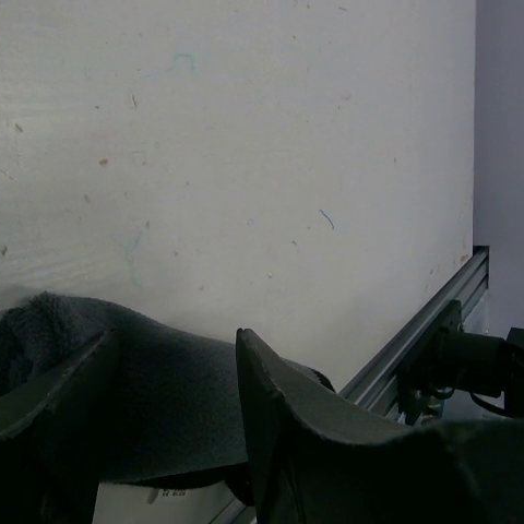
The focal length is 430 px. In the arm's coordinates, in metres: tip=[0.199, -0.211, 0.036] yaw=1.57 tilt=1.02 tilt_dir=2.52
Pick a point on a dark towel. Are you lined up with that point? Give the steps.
Dark towel: at (177, 408)
Going straight down, the gripper lands at: (147, 328)
Gap right in the picture: about 0.004 m
Gap up in the picture: about -0.029 m
Picture right, in the arm's axes = (cos(yaw), sin(yaw)) = (cos(1.57), sin(1.57)) = (0.001, 1.000)
Picture up, in the arm's axes = (-sin(yaw), cos(yaw)) = (-1.000, 0.001)
Move = gap right * picture right + gap up * picture up = 0.004 * (0.001, 1.000) + (-0.029) * (-1.000, 0.001) = (0.029, 0.004) m
Target = tip + move = (0.199, -0.211) + (0.029, 0.004) = (0.228, -0.207) m
Length of the move = sqrt(0.029^2 + 0.004^2) = 0.029 m
Lined up (within 0.02 m)? 0.029 >= 0.02, so no
